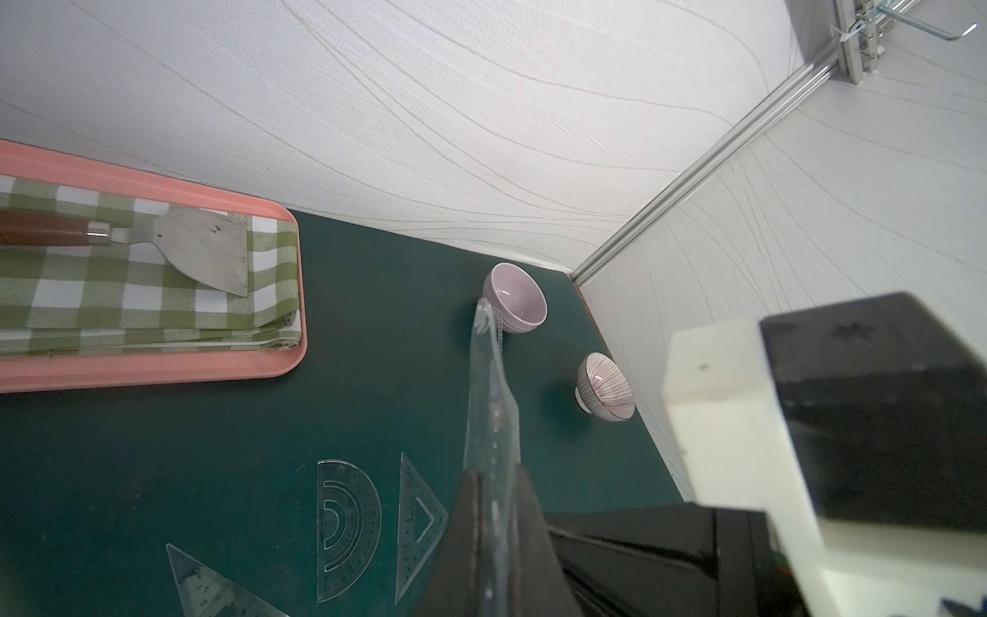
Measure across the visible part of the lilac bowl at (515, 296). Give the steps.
Physical size: about 11.3 cm
Edge pixels: (495, 265), (533, 328)
Size in the image = sqrt((533 - 495)^2 + (328 - 265)^2) = 74 px
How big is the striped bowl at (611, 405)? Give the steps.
Physical size: about 10.8 cm
Edge pixels: (582, 362), (623, 420)
Size in the image = sqrt((623 - 582)^2 + (420 - 362)^2) = 71 px
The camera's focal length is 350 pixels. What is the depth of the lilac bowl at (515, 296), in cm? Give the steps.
Distance = focal length * physical size / size in the image = 350 * 11.3 / 74 = 53.4 cm
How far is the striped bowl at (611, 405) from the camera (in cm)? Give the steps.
Distance = focal length * physical size / size in the image = 350 * 10.8 / 71 = 53.2 cm
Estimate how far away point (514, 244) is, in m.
0.702
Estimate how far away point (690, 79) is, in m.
0.521
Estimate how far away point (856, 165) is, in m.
0.525
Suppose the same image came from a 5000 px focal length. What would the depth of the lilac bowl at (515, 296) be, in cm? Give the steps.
Distance = focal length * physical size / size in the image = 5000 * 11.3 / 74 = 763.5 cm
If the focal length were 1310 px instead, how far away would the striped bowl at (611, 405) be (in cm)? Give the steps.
Distance = focal length * physical size / size in the image = 1310 * 10.8 / 71 = 199.3 cm
